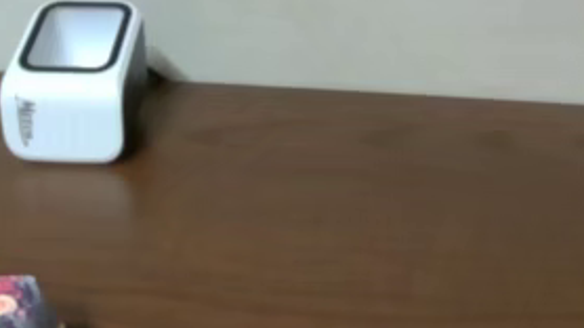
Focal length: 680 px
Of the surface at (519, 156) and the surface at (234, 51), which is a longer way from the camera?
The surface at (234, 51).
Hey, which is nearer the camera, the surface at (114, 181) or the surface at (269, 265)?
The surface at (269, 265).
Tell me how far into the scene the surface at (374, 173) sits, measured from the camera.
49.0 cm.
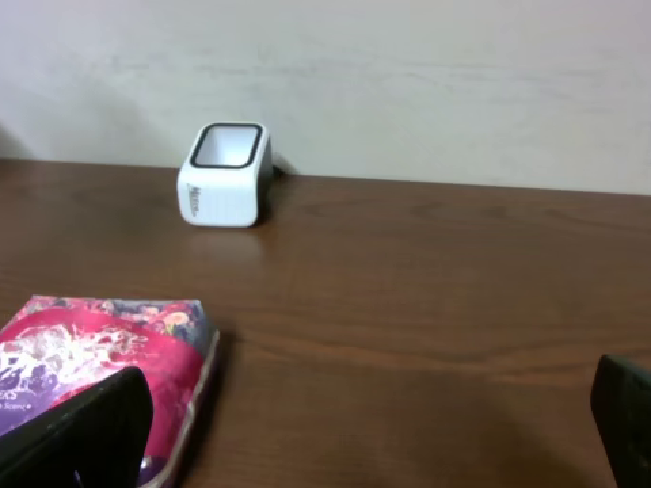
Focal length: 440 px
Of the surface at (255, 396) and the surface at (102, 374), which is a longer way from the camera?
The surface at (255, 396).
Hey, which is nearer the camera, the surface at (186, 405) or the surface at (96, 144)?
The surface at (186, 405).
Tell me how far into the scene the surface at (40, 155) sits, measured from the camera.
70.8 cm.
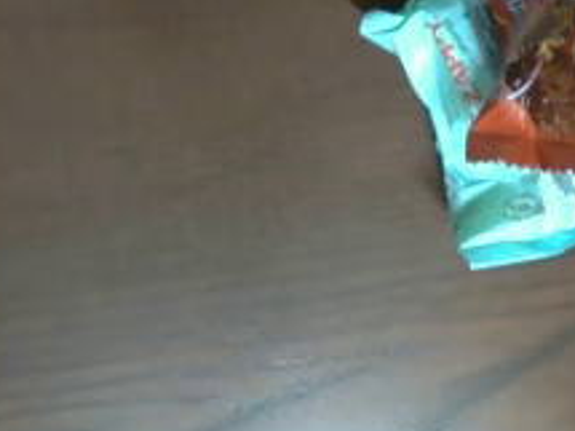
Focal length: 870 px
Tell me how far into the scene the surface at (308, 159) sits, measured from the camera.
34.7 cm.
